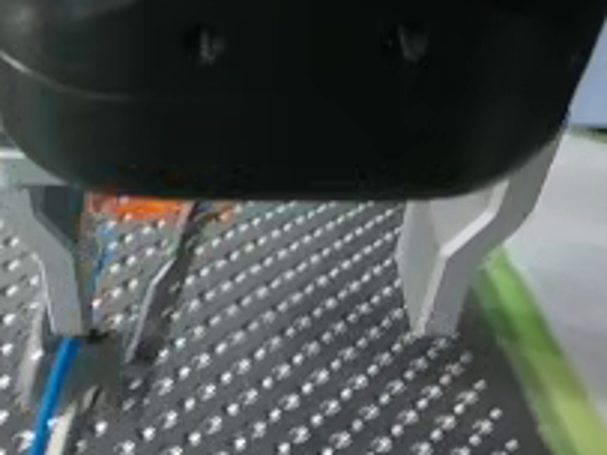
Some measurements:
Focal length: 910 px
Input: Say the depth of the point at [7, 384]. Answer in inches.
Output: about 14.2 in
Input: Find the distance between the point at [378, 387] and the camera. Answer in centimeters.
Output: about 44.5 cm
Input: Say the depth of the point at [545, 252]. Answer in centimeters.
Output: about 64.1 cm
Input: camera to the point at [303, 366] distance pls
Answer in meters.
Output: about 0.437 m
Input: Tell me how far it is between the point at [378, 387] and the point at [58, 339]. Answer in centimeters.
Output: about 26.3 cm
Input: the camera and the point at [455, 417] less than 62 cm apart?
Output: yep
